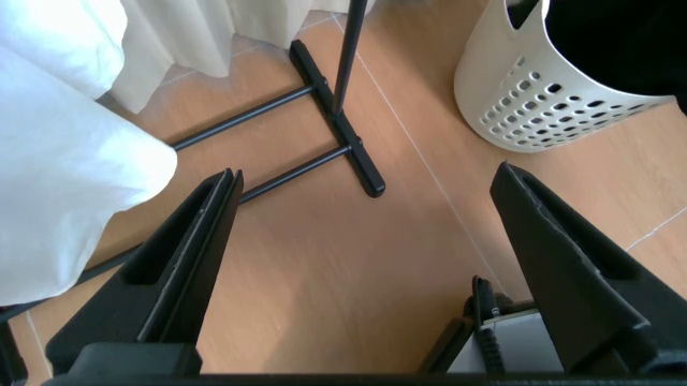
Input: In this picture, how far from the camera is the spot at x=403, y=293?
Options: 296 millimetres | 459 millimetres | 714 millimetres | 190 millimetres
Output: 714 millimetres
Input: Check whether the distance from the camera to the spot at x=488, y=86 exceeds 2000 millimetres.
Options: No | Yes
Output: No
Input: Compute the depth of the spot at x=648, y=210 in camera coordinates.
Options: 556 millimetres | 818 millimetres | 1767 millimetres | 1202 millimetres
Output: 818 millimetres
